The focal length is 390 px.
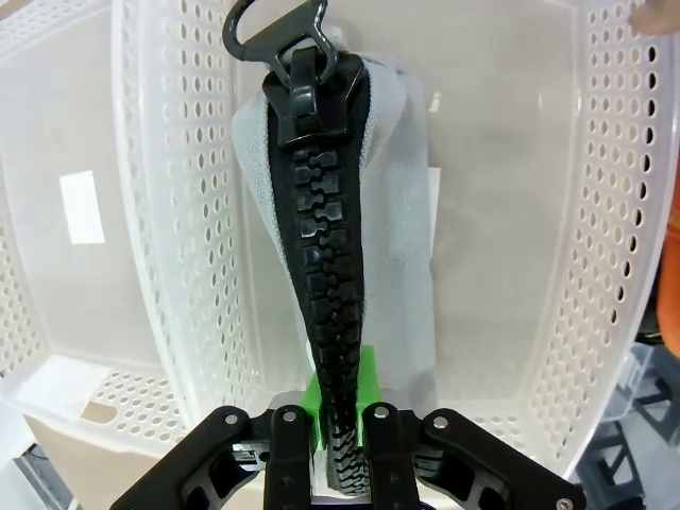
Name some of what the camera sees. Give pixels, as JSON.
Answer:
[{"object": "pouch", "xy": [367, 213]}]

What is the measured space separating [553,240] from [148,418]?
279 mm

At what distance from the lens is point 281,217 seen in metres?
0.11

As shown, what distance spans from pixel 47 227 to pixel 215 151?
0.17m

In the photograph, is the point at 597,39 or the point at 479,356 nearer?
the point at 597,39

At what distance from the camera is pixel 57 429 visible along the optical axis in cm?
21.0

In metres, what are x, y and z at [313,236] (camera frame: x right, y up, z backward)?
(-0.009, 0.007, -0.108)

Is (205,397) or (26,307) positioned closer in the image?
(205,397)

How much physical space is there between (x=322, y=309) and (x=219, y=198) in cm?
11.0

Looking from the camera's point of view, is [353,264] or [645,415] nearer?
[353,264]

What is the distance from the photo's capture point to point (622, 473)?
3.926ft

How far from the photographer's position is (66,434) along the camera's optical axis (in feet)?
0.69

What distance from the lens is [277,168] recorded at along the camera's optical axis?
0.11m

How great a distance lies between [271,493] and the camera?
0.07 meters

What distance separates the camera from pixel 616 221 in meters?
0.15

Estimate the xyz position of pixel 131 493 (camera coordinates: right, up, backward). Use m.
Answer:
(-0.049, -0.053, -0.068)

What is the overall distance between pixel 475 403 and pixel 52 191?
33.1 cm

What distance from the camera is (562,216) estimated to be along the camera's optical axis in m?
0.19
